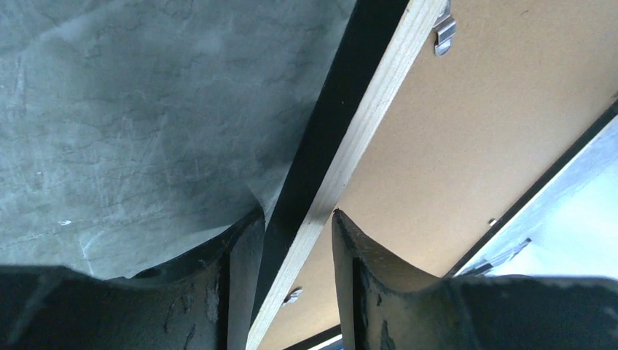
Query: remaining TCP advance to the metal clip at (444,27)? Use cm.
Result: 3.6 centimetres
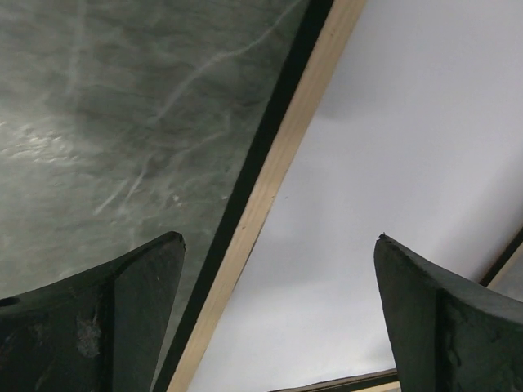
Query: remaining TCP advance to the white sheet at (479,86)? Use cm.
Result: 13.2 centimetres
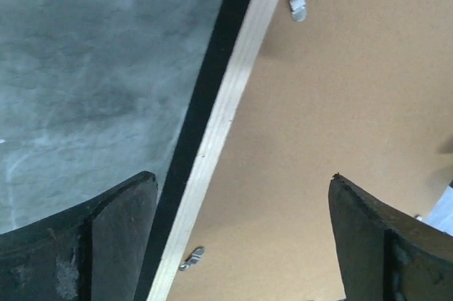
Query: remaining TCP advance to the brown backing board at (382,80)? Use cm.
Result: 11.7 centimetres
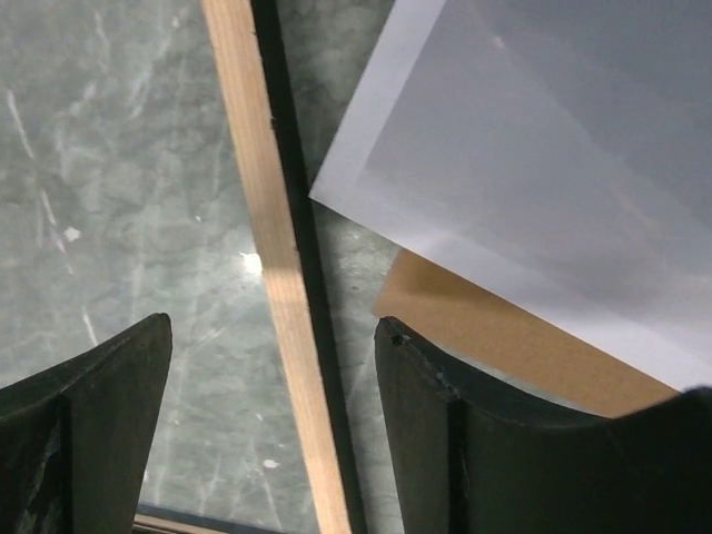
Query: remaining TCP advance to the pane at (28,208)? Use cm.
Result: 7.8 centimetres
